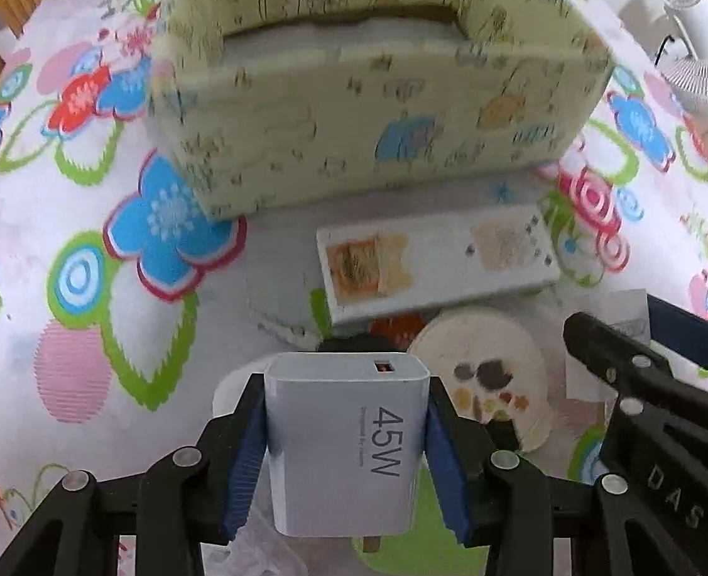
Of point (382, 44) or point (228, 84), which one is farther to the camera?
point (382, 44)

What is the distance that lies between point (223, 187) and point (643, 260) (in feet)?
0.862

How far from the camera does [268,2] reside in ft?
0.633

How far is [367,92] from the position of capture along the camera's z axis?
119mm

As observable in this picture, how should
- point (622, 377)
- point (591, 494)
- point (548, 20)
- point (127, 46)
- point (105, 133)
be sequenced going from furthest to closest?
1. point (127, 46)
2. point (105, 133)
3. point (548, 20)
4. point (622, 377)
5. point (591, 494)

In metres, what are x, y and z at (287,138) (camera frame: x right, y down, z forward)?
(-0.024, -0.055, 0.134)

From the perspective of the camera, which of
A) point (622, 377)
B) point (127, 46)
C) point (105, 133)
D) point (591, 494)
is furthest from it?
point (127, 46)

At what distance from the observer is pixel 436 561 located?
15.0 cm

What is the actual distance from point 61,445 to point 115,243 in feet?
0.387

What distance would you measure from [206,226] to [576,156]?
0.799 ft

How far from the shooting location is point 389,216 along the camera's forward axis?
19.9 cm

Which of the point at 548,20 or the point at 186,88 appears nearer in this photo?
the point at 186,88

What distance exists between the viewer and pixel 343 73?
0.358 feet

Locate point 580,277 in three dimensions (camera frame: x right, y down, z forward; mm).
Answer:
(135, -6, 202)

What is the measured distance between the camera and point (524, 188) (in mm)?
213

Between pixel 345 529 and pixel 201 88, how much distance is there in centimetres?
14.1

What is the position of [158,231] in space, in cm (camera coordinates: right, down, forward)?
(-10.5, -3.0, 18.7)

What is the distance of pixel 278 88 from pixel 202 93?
0.079 ft

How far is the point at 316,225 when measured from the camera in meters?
0.194

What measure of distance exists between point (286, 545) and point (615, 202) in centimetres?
29.0

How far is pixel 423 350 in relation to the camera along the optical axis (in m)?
0.170

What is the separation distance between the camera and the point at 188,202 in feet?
0.631
